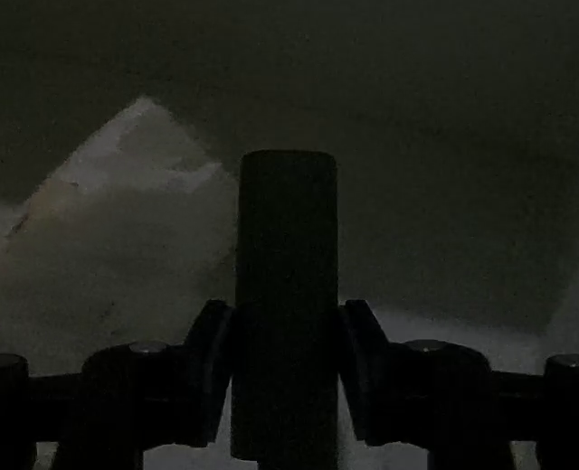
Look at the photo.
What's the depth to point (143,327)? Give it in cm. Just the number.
30.2
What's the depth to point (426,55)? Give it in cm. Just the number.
28.3
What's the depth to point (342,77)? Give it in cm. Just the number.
31.3
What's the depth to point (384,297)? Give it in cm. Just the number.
31.6
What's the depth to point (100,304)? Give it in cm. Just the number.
29.2
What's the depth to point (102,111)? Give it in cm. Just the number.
34.6
